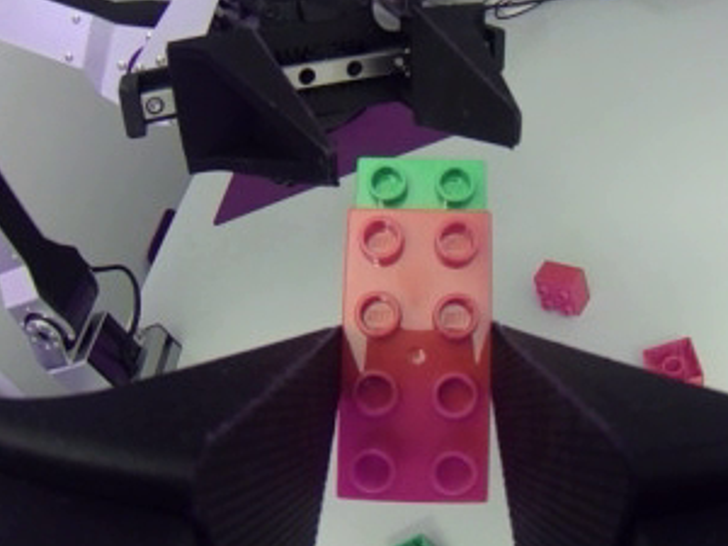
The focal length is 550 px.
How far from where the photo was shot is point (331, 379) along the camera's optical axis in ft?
0.347

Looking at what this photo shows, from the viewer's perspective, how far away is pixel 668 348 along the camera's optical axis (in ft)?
0.970

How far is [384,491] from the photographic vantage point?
113 mm

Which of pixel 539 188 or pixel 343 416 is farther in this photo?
pixel 539 188

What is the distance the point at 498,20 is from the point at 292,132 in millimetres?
823

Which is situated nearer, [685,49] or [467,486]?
[467,486]

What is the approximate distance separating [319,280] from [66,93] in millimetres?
1732

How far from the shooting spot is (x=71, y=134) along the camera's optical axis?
1.751 metres

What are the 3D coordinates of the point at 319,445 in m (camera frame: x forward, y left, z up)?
(0.096, 0.008, -0.031)

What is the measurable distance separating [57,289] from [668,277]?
0.495 metres

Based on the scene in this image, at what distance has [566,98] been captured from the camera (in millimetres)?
575

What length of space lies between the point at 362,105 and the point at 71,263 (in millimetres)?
371

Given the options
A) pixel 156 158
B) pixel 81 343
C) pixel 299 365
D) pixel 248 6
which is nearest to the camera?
pixel 299 365

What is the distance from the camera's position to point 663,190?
16.20 inches

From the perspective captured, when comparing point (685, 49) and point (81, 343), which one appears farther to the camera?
point (685, 49)

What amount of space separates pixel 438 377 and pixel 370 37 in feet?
0.488

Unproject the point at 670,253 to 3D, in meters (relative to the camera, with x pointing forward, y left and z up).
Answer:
(0.366, -0.227, 0.009)

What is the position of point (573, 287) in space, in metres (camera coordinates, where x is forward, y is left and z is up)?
(0.355, -0.141, -0.012)

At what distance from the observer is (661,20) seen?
610 millimetres

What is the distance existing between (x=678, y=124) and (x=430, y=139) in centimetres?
28.9

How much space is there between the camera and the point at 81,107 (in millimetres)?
1815

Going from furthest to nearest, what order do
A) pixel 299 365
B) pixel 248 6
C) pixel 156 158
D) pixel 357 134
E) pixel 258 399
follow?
pixel 156 158 > pixel 357 134 > pixel 248 6 > pixel 299 365 > pixel 258 399

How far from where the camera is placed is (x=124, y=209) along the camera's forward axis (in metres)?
1.964
